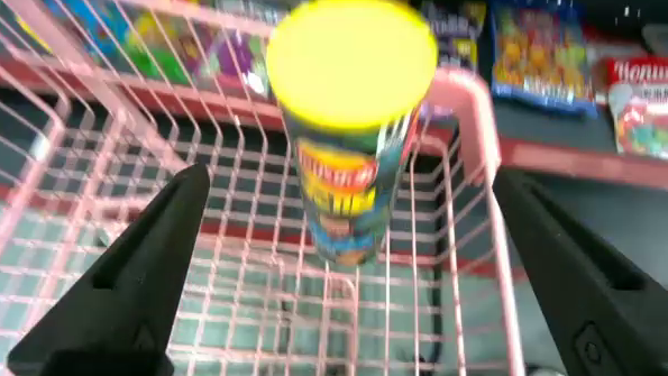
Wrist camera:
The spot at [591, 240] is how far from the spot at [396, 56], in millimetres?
Around 106 mm.

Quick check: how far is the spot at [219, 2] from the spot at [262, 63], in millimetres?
Around 167 mm.

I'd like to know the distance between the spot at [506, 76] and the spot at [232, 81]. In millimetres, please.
Around 401 mm.

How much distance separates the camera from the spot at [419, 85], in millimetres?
Around 155 mm.

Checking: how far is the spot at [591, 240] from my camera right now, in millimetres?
Around 94 mm.

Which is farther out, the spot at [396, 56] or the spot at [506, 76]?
The spot at [506, 76].

